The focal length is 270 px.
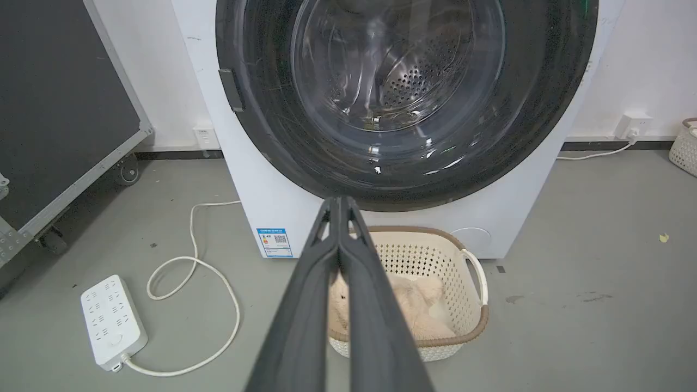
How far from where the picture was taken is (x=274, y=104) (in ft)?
1.34

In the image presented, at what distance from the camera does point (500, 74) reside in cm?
38.6

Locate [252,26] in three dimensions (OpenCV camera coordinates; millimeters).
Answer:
(-124, -214, 345)

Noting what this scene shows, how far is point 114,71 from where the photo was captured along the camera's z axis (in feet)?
3.01

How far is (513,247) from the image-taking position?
709mm

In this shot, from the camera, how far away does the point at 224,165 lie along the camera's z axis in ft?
3.69

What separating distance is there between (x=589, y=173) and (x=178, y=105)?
5.150 feet

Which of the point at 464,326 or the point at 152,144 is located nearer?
the point at 464,326

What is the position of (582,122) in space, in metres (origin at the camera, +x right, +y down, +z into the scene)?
(0.893, -0.252, 0.971)

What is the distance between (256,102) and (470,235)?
0.52 meters

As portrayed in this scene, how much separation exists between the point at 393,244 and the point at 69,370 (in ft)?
2.47

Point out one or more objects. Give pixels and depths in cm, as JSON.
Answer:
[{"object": "door", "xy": [262, 109], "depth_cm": 40.6}, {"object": "dark wheeled case", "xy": [59, 109], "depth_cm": 74.2}]

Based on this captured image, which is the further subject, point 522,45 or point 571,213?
point 571,213

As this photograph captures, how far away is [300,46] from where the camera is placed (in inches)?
15.61

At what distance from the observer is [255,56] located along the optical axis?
369 millimetres

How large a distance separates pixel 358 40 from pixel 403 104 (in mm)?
129

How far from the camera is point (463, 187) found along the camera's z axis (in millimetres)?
456

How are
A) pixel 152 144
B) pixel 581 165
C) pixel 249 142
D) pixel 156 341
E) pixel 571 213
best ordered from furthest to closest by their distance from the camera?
pixel 152 144
pixel 581 165
pixel 571 213
pixel 156 341
pixel 249 142
